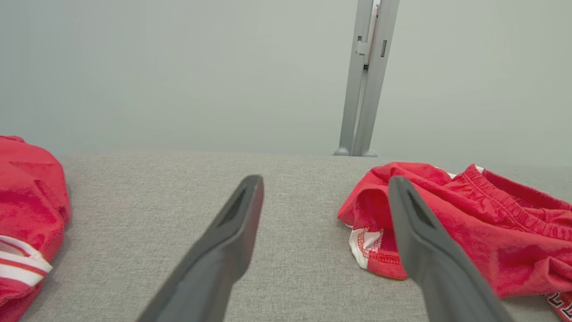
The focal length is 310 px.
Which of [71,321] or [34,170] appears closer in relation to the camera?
[71,321]

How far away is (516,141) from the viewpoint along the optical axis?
75.0cm

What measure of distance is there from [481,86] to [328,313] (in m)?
0.693

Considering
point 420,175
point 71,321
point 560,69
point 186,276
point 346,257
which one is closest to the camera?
point 186,276

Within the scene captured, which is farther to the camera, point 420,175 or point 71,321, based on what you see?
point 420,175

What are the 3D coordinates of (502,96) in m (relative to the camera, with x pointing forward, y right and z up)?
(0.696, 0.516, 0.155)

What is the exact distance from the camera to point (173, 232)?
11.43 inches

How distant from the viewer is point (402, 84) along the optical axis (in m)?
0.689

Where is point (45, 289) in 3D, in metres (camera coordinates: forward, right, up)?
(0.237, -0.175, -0.094)

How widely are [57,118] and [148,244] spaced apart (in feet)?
2.052

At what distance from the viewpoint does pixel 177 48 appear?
26.29 inches

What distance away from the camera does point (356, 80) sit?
695mm

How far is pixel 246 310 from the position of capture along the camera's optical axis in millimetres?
222

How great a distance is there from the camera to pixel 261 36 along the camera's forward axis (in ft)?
2.151

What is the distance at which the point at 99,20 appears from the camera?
642 mm

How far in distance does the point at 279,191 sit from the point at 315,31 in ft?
1.412

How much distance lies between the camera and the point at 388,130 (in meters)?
0.742

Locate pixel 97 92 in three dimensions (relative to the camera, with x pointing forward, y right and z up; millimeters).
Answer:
(711, -403, 148)

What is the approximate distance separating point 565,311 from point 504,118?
0.649 meters

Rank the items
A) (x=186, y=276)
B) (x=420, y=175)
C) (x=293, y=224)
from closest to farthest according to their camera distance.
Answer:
(x=186, y=276), (x=293, y=224), (x=420, y=175)

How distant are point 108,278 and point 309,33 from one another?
57.0 centimetres

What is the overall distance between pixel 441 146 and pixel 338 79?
318 mm

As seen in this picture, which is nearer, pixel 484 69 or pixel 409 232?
pixel 409 232
